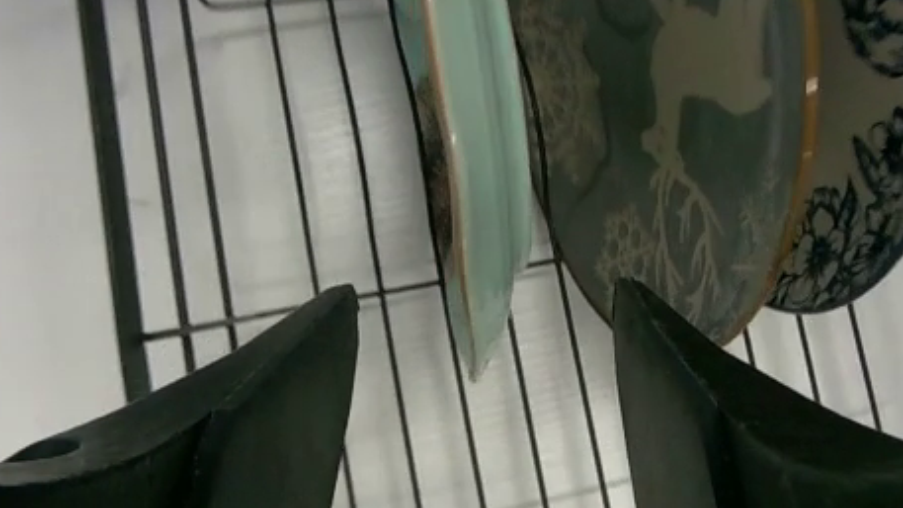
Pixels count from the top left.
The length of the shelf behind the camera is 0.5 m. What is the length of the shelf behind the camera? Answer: 0.5 m
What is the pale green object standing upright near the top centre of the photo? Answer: A plate or dish
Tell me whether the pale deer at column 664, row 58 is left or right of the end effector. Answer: Right.
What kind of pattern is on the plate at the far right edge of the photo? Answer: Dark flowers and leaves
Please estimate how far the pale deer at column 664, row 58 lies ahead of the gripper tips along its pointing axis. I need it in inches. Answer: 4.8 inches.
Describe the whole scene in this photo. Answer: Several plates stand upright in a dark wire rack on a white surface. One is pale green and seen nearly edge-on, and to its right are a grey plate with a pale animal design and another with dark floral patterns. Two dark gripper fingers reach in from the bottom of the view.
